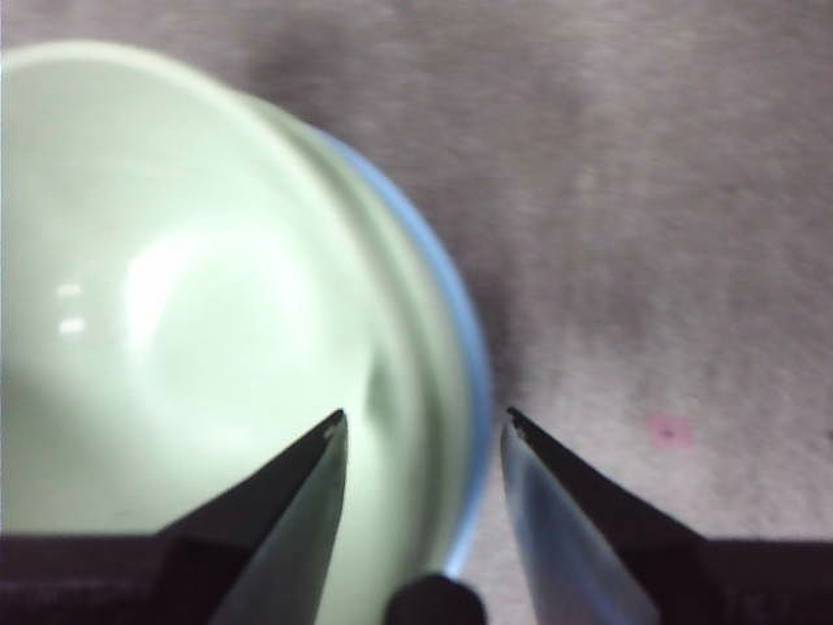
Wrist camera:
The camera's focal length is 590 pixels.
Compared with the jaws, the top green bowl located at (168, 301) is off to the left.
The approach depth from the fingertips to the top green bowl located at (168, 301) is about 5.3 cm.
